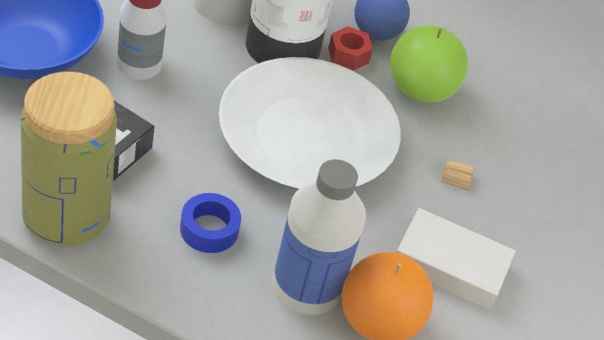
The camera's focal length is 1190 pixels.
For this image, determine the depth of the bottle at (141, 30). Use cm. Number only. 108.6
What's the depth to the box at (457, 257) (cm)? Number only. 101.9
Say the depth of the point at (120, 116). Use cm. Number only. 105.5
